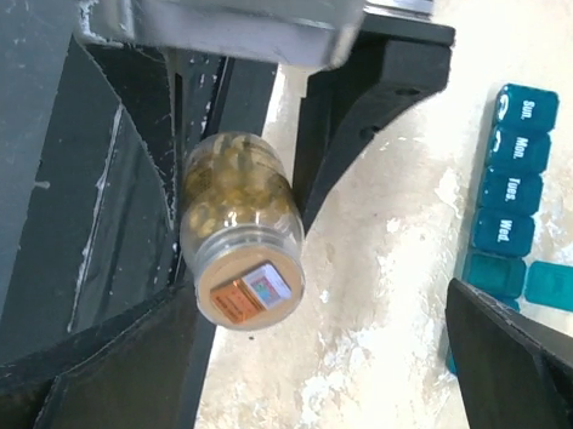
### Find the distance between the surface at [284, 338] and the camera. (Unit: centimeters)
34.2 centimetres.

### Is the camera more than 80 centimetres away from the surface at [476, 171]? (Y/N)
N.

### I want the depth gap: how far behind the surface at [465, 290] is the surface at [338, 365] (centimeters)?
21.0 centimetres.

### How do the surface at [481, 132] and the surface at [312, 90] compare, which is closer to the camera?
The surface at [312, 90].

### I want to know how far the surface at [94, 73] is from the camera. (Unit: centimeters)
35.9 centimetres.

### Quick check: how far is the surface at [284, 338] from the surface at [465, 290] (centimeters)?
23.2 centimetres.

